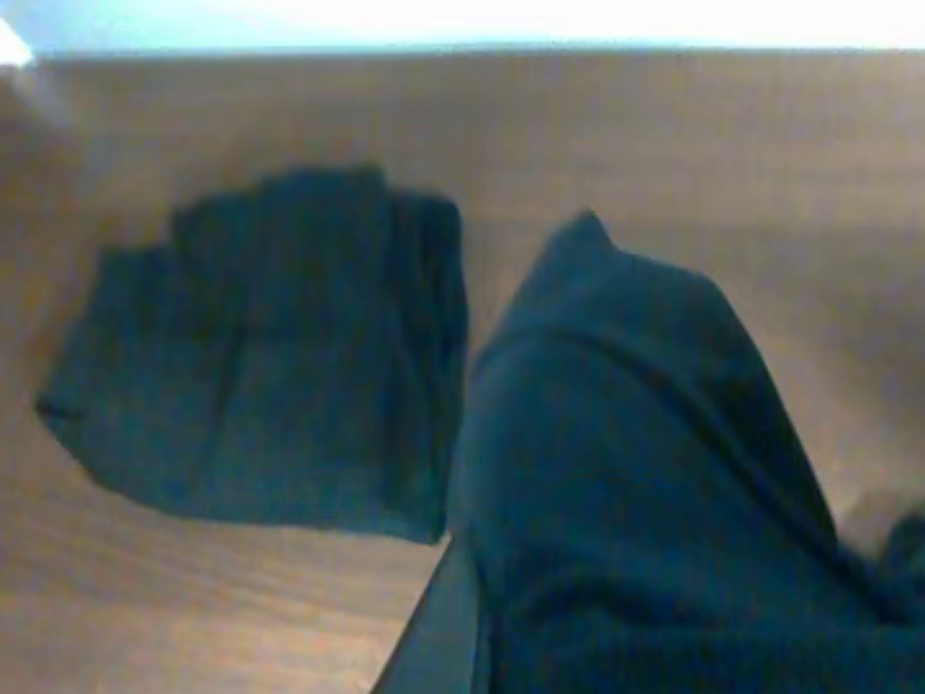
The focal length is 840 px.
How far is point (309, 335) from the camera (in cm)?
47.0
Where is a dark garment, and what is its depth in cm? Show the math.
Position in the image: (247, 399)
Edge pixels: (236, 521), (272, 181)
Apparent size = √((272 − 236)² + (521 − 181)²) = 342 px
Physical size ≈ 20.4 cm
Distance = focal length × physical size ÷ apparent size = 840 × 20.4 ÷ 342 = 50.1 cm
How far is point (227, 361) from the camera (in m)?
0.47
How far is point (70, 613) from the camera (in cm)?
51.5
